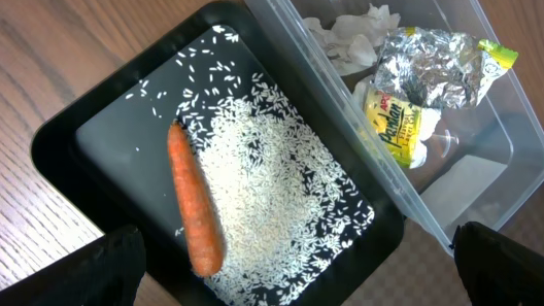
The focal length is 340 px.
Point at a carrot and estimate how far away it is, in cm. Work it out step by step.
Location: (197, 213)
Endpoints: (178, 125), (211, 275)
Apparent size = √((211 - 178)² + (275 - 125)²) = 154 px
Actual size ≈ 12.7 cm
Depth = focal length × actual size / apparent size = 340 × 12.7 / 154 = 28.0 cm
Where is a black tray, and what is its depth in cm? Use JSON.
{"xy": [94, 193], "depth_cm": 26.7}
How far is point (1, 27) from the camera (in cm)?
24.9
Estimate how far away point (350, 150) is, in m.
0.32
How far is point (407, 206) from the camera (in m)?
0.28
